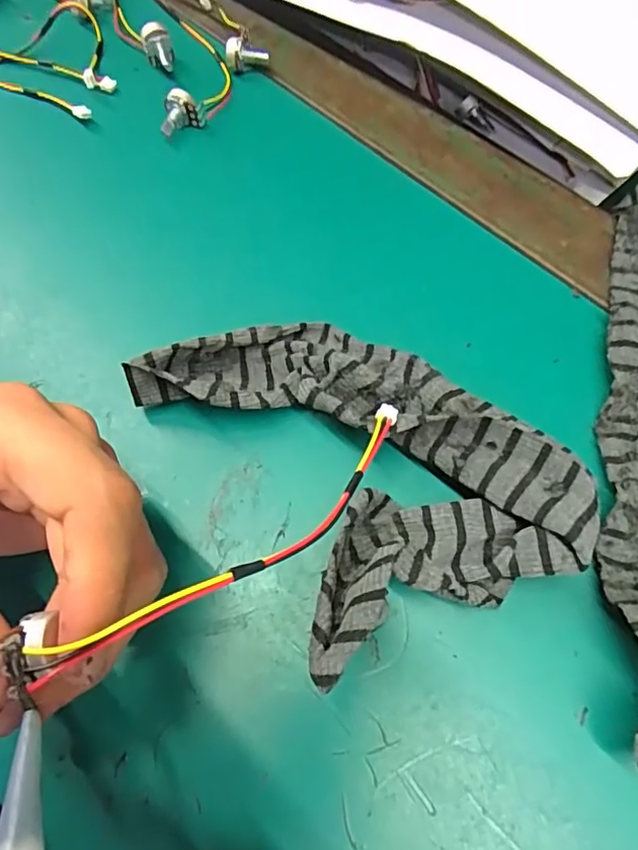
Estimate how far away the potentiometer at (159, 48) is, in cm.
32.5
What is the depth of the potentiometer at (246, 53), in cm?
32.7
